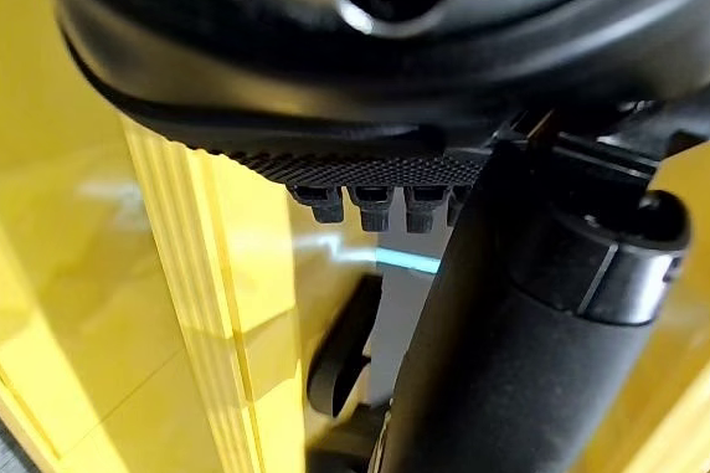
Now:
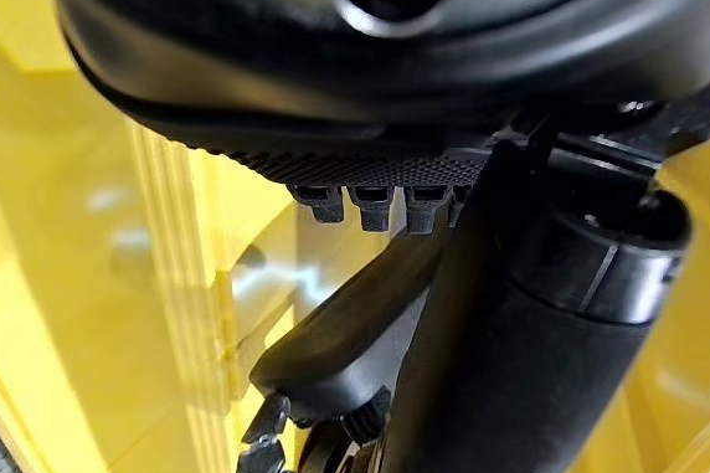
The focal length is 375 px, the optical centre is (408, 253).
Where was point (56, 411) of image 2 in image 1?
[35, 355]
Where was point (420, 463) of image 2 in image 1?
on the gripper
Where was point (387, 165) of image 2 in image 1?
on the gripper
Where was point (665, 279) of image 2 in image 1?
on the gripper
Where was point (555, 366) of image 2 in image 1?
on the gripper
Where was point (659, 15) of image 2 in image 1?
on the gripper
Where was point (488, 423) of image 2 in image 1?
on the gripper
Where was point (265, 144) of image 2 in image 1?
on the gripper
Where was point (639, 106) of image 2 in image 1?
on the gripper
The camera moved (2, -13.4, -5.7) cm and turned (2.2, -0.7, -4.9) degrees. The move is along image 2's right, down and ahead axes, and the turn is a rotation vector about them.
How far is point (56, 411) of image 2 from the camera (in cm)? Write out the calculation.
In image 1: (35, 355)
Lens distortion: small
Without the rotation = (35, 355) rotated by (-2.2, 0.7, 4.9) degrees = (33, 337)
Disparity in y = 337 - 411 = -74 px
Pixels from centre = 337 - 253 = 84 px
Depth = (focal length * move down - pixels from centre * move ahead) / disparity = (375 * (-13.4) - 84 * (-5.7)) / (-74) = (-5025 - (-478.8)) / (-74) = -4546.2 / (-74) = 61.4 cm
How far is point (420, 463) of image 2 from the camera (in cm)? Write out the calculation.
In image 1: it moves with the camera, so can't triangulate
Estimated depth ~ 8.3 cm
